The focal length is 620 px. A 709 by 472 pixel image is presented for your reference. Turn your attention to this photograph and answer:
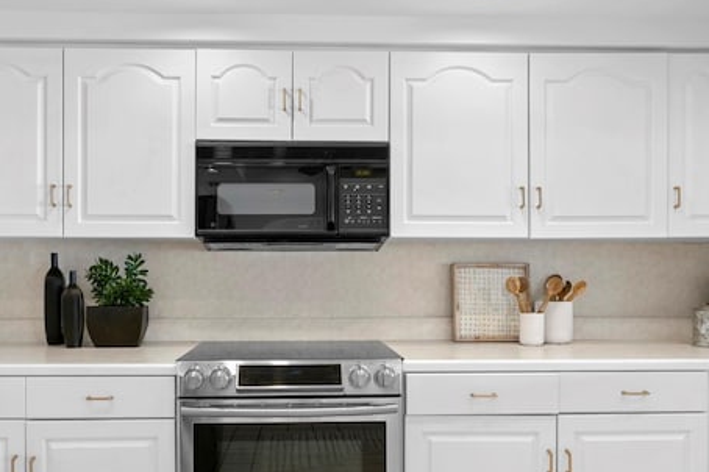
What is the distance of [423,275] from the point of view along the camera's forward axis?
2779mm

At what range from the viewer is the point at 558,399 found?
212cm

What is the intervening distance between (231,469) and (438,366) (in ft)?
2.54

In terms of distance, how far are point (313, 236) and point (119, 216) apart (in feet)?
2.45

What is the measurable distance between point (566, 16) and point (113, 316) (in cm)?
211

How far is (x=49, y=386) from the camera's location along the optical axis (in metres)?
1.96

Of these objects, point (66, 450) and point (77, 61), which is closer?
point (66, 450)

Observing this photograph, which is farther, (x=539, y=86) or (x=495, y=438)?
(x=539, y=86)

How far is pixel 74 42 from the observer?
7.69ft

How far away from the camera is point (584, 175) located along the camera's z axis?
247 cm

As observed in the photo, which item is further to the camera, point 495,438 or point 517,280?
point 517,280

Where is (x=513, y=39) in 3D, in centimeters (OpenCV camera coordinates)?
(60, -75, 245)

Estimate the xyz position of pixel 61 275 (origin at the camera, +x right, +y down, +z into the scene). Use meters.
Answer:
(-1.24, 0.17, 2.55)

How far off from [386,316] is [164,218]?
3.44 feet

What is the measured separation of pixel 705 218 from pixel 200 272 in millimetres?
2072

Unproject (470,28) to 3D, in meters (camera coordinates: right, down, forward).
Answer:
(0.44, -0.79, 2.43)

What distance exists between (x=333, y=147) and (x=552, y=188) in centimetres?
87

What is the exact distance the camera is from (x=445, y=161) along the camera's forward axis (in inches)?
96.0

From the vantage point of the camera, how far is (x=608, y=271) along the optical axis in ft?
9.31

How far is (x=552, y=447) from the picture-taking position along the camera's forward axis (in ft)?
6.89

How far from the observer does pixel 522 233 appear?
8.06 feet
